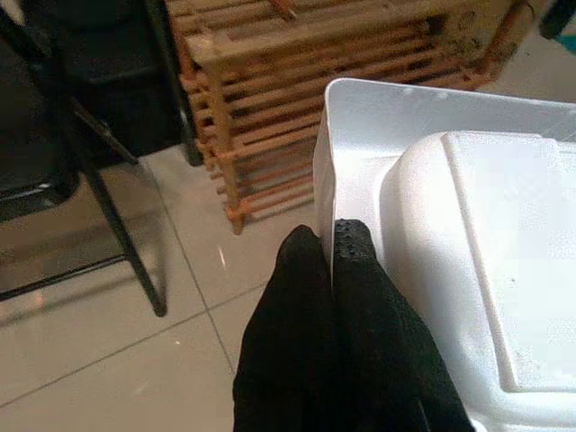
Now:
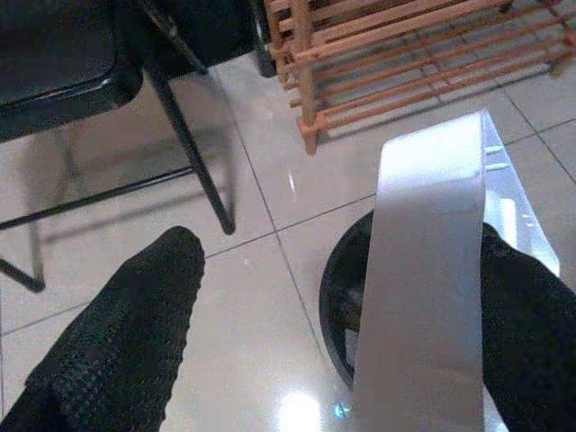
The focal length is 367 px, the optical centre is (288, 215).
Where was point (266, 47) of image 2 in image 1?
[193, 141]
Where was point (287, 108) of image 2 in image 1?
[214, 193]
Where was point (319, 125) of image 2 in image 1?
[242, 210]
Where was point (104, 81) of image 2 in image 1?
[44, 186]
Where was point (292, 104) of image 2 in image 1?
[218, 192]
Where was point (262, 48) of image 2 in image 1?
[189, 141]
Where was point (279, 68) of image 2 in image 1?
[205, 160]
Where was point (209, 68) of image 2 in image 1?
[139, 159]
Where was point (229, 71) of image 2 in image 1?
[158, 161]
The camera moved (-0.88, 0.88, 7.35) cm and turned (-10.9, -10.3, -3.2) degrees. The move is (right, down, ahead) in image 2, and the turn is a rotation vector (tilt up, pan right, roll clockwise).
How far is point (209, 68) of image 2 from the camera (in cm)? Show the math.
Match in image 1: (139, 159)
Lens distortion: small
With the camera's turn undone = (139, 159) rotated by (10.9, 10.3, 3.2) degrees = (211, 83)
Parallax in y = 83 − 68 = 15 px
Pixels from centre = 83 − 215 = -132 px
Depth = (focal length × move down − pixels from centre × move ahead) ÷ parallax = (367 × 0.88 − (-132) × 7.35) ÷ 15 = (322.96 − (-970.2)) ÷ 15 = 1293.16 ÷ 15 = 86.2 cm
